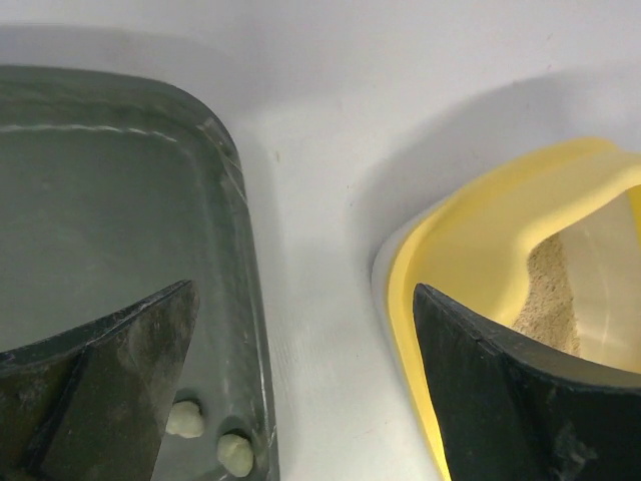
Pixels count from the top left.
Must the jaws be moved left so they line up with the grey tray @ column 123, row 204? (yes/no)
yes
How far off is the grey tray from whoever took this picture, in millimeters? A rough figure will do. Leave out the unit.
289
